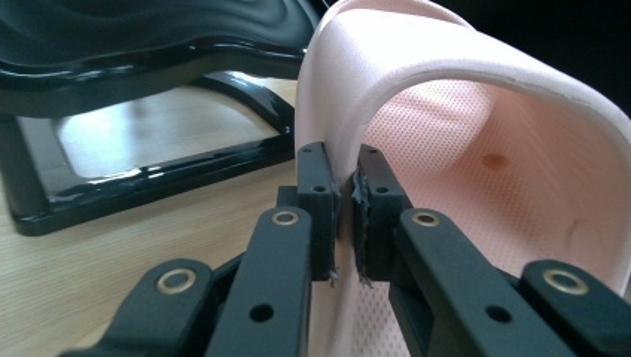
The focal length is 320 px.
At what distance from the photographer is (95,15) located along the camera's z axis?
193 mm

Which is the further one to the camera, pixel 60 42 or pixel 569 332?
pixel 60 42

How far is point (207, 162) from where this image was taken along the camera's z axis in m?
0.272

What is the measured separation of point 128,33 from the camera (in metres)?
0.194

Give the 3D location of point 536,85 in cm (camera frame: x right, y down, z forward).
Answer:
(5.9, -2.5, 8.5)

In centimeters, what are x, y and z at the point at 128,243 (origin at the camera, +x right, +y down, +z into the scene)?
(-12.0, 4.2, 20.7)

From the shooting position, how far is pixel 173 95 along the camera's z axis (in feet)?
1.202

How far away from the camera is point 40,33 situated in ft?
0.550

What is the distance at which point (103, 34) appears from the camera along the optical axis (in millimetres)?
186

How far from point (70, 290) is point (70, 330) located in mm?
24

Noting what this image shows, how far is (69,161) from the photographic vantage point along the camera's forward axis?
0.790 feet

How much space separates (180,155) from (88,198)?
0.287 ft

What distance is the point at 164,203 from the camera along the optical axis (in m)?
0.241

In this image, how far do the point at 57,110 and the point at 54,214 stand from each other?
0.079 metres

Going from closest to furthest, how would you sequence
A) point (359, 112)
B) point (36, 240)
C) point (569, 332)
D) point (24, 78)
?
point (569, 332)
point (359, 112)
point (24, 78)
point (36, 240)

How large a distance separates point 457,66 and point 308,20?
25.1 centimetres

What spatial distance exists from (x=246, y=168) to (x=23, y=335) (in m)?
0.176

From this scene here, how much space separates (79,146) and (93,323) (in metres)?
0.163

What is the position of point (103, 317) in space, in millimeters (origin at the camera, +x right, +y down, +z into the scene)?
(-111, 74, 169)

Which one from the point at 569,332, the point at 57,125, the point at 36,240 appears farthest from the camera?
the point at 57,125

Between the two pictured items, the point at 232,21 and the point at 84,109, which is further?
the point at 232,21

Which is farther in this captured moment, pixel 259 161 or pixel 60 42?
pixel 259 161

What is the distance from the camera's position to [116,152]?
0.887 ft
